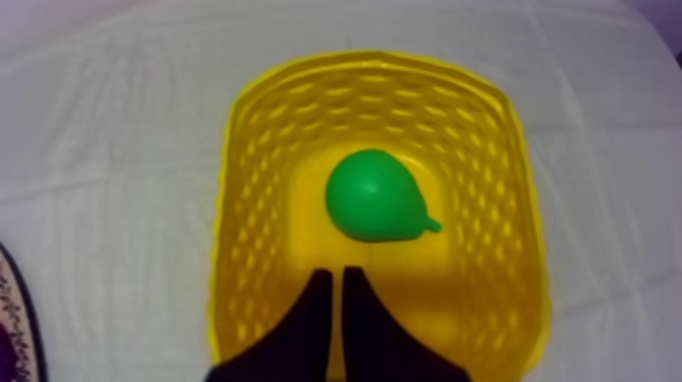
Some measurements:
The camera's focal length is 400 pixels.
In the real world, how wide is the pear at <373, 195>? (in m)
0.061
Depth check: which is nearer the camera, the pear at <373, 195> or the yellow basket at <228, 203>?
yellow basket
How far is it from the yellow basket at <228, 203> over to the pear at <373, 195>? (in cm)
9.1
